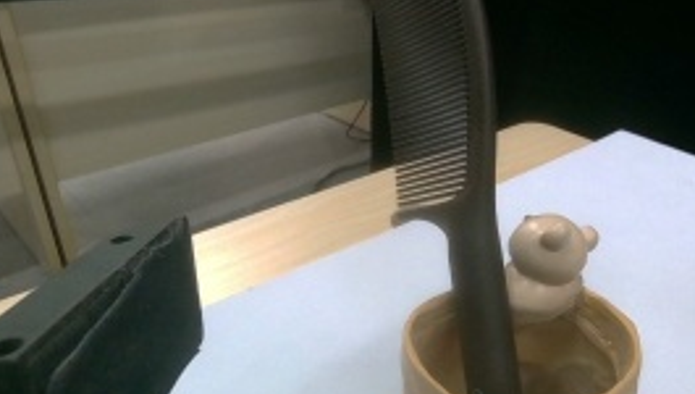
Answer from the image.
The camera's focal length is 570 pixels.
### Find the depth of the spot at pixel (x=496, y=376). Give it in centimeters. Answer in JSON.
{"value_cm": 16.9}

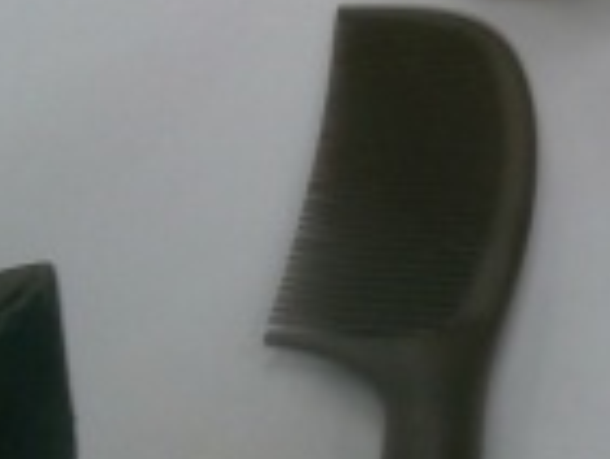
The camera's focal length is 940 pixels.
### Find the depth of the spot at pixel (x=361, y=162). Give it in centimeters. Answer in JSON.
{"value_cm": 21.6}

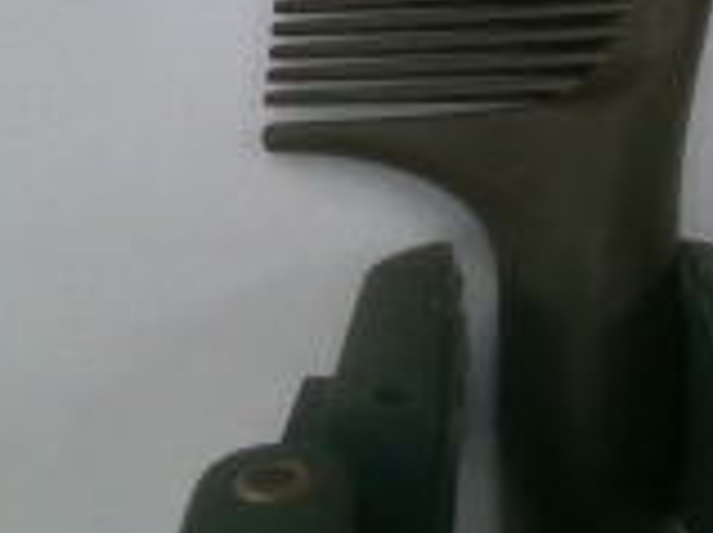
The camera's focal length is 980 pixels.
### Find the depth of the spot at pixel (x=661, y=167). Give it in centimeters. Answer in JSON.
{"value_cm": 8.6}

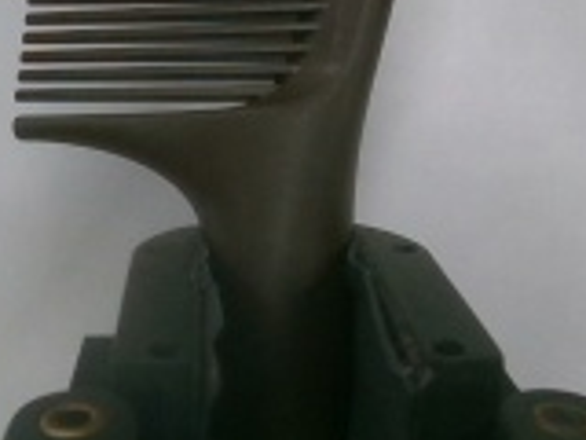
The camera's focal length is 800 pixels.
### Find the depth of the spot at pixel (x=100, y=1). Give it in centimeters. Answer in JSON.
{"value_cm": 8.6}

